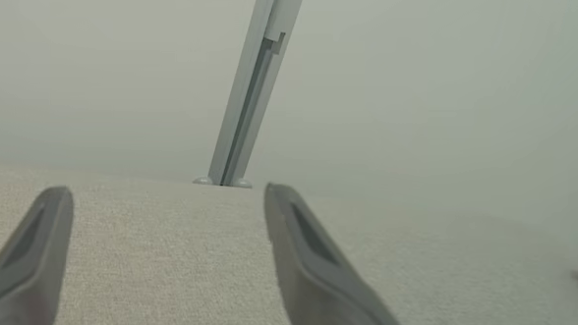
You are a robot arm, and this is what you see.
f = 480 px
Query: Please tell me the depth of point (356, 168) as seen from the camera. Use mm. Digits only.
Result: 948
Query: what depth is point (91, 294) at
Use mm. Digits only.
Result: 281
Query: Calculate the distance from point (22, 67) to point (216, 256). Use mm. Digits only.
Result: 439
